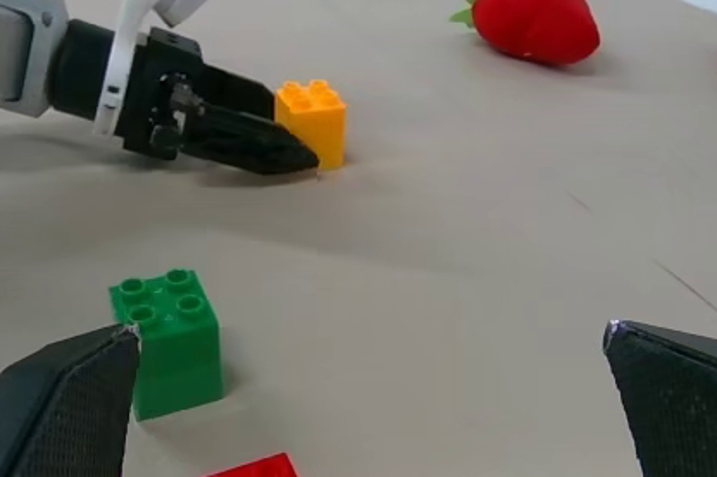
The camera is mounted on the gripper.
In this photo, the way the green cube seen at (169, 307) must go, left or right, to reach the orange-yellow cube seen at (311, 109) is right.
Along the image's vertical axis, the green cube seen at (169, 307) is displaced from the orange-yellow cube seen at (311, 109) in this direction: down.
versus the orange-yellow cube seen at (311, 109), the green cube seen at (169, 307) in camera depth: closer
